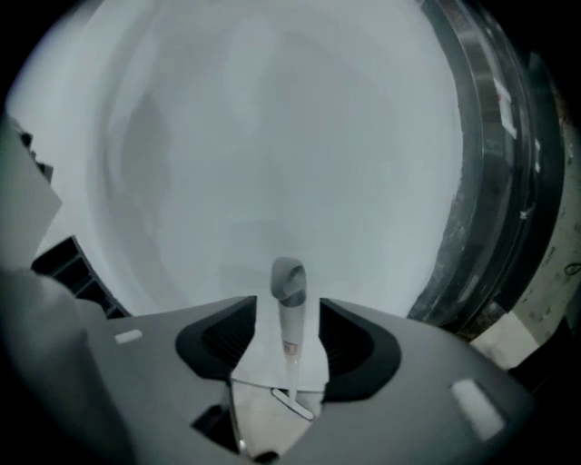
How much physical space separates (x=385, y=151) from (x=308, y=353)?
0.34m

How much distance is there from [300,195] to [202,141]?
0.13 metres

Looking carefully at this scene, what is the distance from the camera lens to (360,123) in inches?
4.24

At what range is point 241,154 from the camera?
5.19 inches

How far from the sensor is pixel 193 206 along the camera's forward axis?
158mm

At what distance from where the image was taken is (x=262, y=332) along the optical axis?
209 mm

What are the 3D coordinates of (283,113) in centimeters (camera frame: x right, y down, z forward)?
(-0.7, -11.9, 11.3)

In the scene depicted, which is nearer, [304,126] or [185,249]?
[304,126]

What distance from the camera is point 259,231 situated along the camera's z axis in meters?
0.16

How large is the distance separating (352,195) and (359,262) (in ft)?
0.27

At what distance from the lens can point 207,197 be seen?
0.15 meters

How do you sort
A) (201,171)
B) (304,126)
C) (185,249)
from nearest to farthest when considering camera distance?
(304,126), (201,171), (185,249)

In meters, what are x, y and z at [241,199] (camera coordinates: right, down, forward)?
(-0.057, -0.036, 0.149)

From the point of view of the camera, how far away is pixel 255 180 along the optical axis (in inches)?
5.53

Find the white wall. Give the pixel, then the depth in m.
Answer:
(273, 137), 0.123 m

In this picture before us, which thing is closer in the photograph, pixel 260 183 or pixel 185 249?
pixel 260 183

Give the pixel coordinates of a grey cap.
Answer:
(289, 304)

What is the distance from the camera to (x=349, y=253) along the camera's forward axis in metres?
0.16

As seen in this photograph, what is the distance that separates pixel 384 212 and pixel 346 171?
63mm
